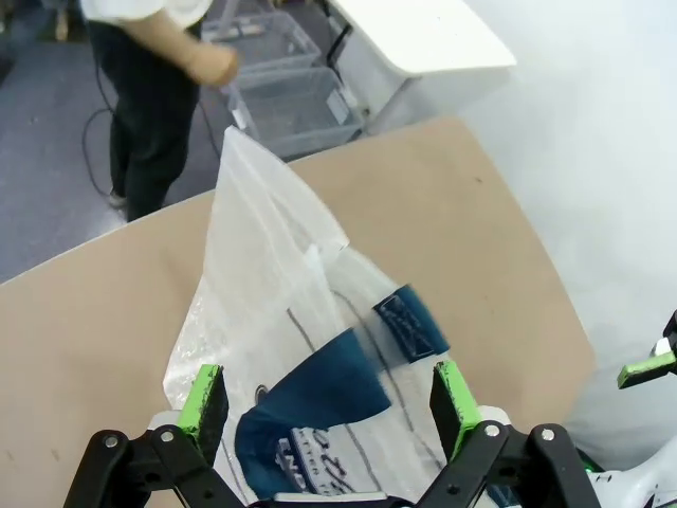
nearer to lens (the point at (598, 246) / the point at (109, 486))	The point at (109, 486)
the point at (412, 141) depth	24 inches
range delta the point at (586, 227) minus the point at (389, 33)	17 inches
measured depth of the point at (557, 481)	3 inches
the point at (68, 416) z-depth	12 inches
